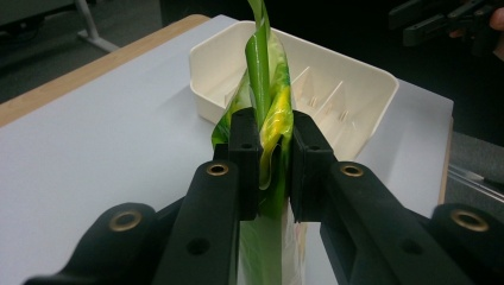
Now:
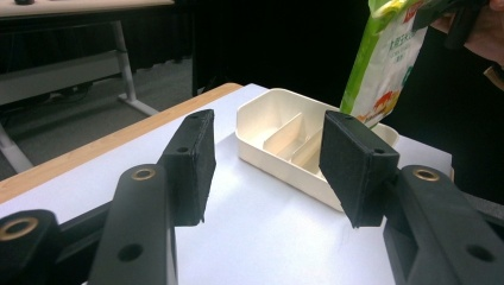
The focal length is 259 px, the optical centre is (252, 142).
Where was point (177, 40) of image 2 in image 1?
out of view
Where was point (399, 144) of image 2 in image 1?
[398, 91]
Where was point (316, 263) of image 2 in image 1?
hidden
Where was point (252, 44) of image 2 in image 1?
out of view
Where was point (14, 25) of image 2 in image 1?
out of view
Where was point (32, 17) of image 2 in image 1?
out of view
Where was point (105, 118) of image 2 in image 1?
[65, 60]
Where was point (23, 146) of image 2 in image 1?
out of view
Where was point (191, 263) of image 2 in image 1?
hidden
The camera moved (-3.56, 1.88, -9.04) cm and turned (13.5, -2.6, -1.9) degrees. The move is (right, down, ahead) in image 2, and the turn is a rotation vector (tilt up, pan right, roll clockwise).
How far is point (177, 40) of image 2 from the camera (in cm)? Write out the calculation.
In image 1: out of view, so can't triangulate
Depth ~ 265.7 cm
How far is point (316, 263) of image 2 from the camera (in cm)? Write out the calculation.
In image 1: hidden, so can't triangulate
Depth ~ 31.3 cm
